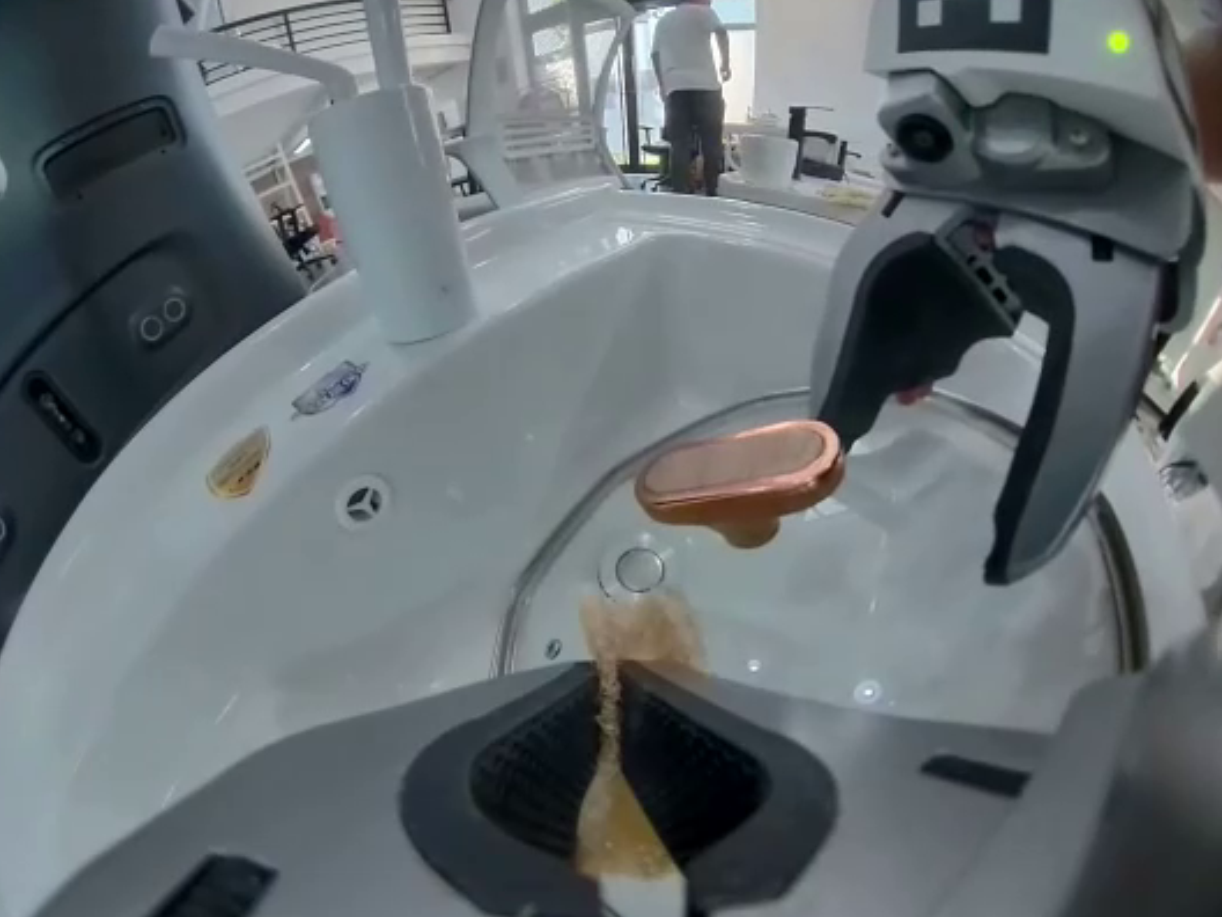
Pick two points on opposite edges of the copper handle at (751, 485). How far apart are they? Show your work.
Actual span ≈ 6.8 cm
Edge pixels: (646, 512), (844, 463)
Span in pixels = √((844 - 646)² + (512 - 463)²) = 204 px
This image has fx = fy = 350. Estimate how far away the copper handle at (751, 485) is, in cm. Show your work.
Depth = focal length × actual span / span in pixels = 350 × 6.8 / 204 = 11.7 cm
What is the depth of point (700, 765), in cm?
6.1
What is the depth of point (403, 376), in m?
0.145
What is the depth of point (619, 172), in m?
0.755
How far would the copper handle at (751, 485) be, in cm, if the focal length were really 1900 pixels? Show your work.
Depth = focal length × actual span / span in pixels = 1900 × 6.8 / 204 = 63.3 cm
